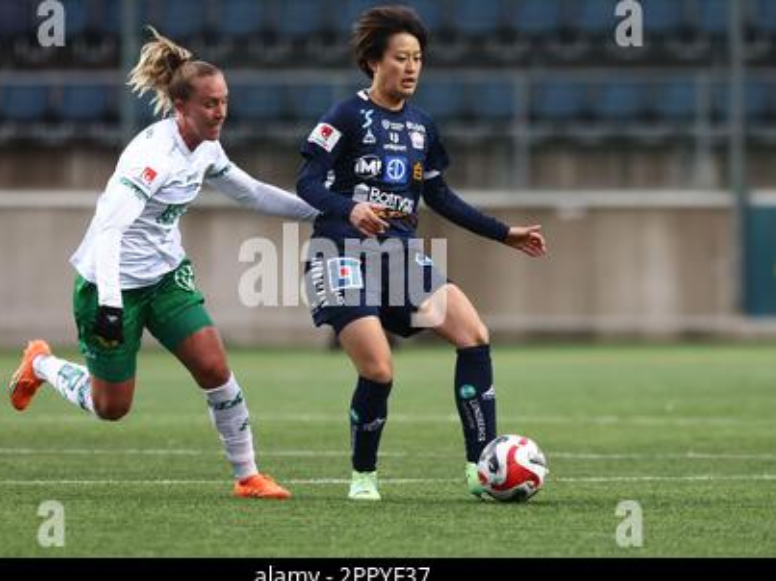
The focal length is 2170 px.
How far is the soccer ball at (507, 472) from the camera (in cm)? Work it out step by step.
Endpoints: (476, 468), (548, 468)
Actual size ≈ 30.8 cm
Apparent size = 548 − 476 = 72 px
Distance from the camera = focal length × actual size ÷ apparent size = 2170 × 30.8 ÷ 72 = 928.3 cm
